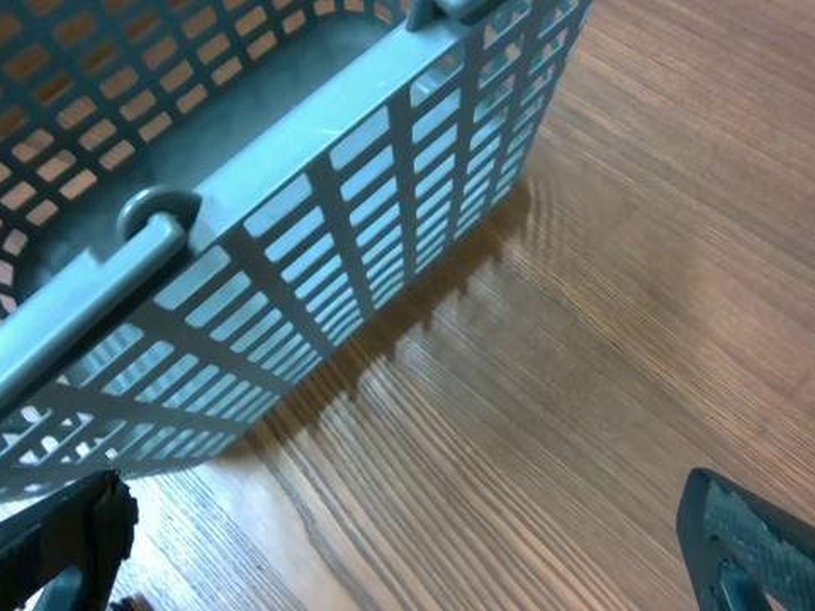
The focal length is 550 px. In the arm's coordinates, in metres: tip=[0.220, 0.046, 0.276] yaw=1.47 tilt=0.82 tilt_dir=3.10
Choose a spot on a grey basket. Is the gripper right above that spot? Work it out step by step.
Grey basket: pixel (172, 175)
Going straight down, the gripper lands at: (430, 510)
Error right in the image ≈ -0.204 m
Error up in the image ≈ 0.249 m
Image right, in the arm's axes = (cos(yaw), sin(yaw)) = (cos(1.47), sin(1.47)) = (0.101, 0.995)
Image up, in the arm's axes = (-sin(yaw), cos(yaw)) = (-0.995, 0.101)
Move = error right * image right + error up * image up = -0.204 * (0.101, 0.995) + 0.249 * (-0.995, 0.101) = (-0.268, -0.178) m
Goal = tip + move = (0.220, 0.046) + (-0.268, -0.178) = (-0.048, -0.132) m
Distance to move = sqrt((-0.268)^2 + (-0.178)^2) = 0.322 m
Lined up (within 0.02 m)? 0.322 >= 0.02, so no
